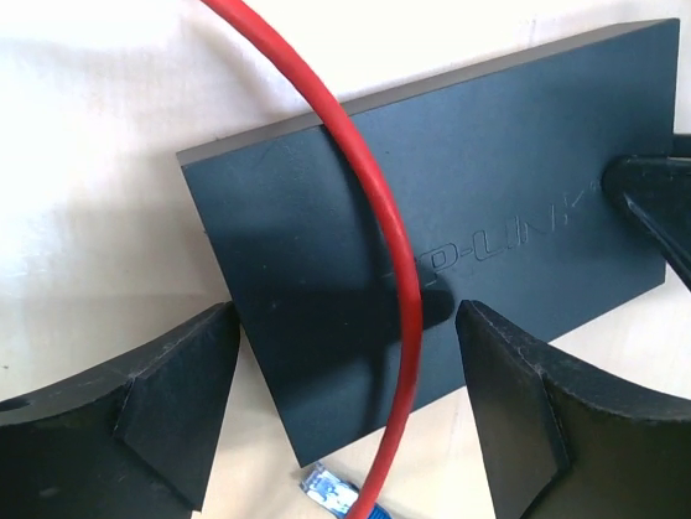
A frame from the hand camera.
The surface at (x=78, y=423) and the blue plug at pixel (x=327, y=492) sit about 5 inches from each other.
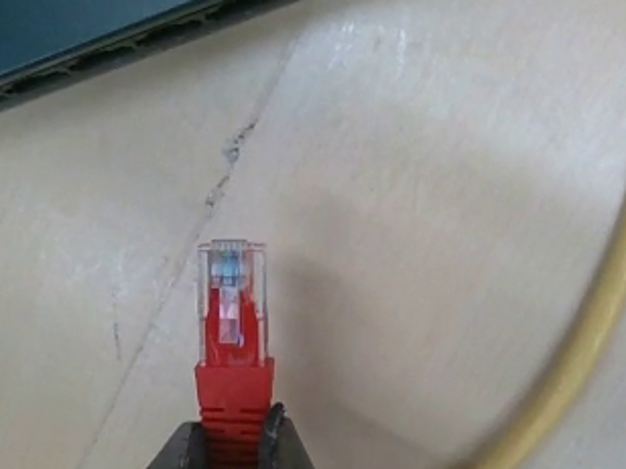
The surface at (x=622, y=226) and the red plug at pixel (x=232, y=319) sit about 3 inches from each other.
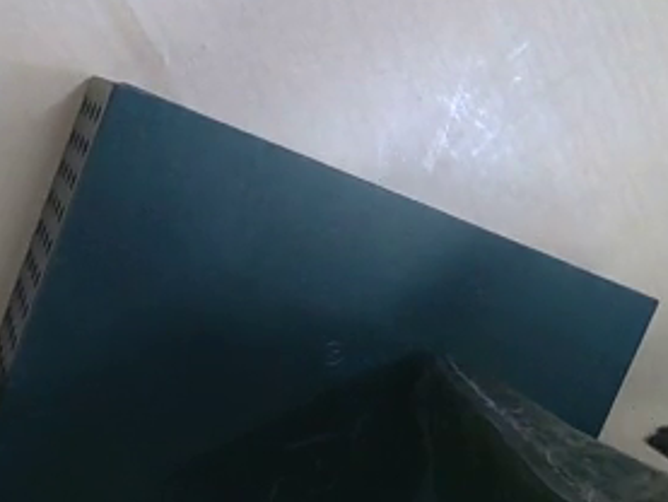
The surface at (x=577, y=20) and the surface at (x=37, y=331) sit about 4 inches from each other.
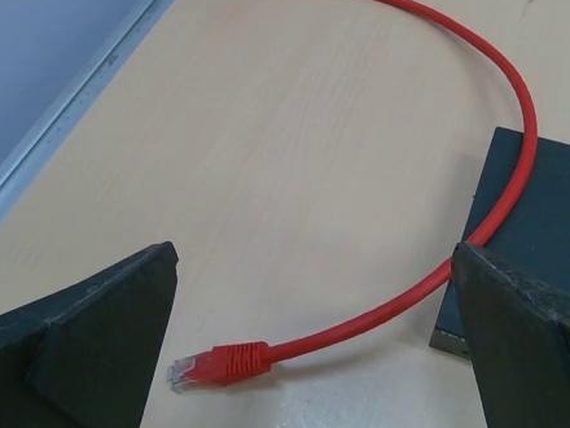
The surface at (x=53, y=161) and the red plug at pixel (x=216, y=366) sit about 6 inches from each other.
